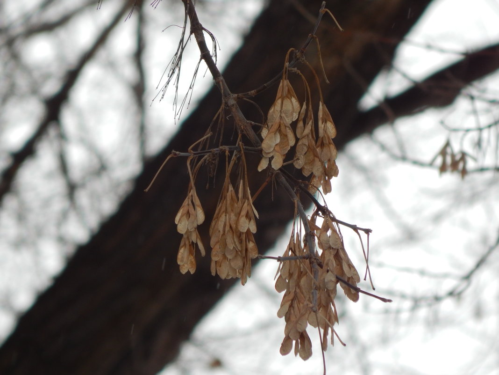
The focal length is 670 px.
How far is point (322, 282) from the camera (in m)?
0.580
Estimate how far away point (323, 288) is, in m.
0.583
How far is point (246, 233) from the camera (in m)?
0.611
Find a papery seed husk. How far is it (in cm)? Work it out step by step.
Position in the image: (325, 122)
Edges: (320, 101), (330, 137)
Size in pixels = √((330 - 320)² + (137 - 101)²) = 37 px
Physical size ≈ 3.4 cm
Depth = focal length × physical size / size in pixels = 670 × 3.4 / 37 = 61.6 cm
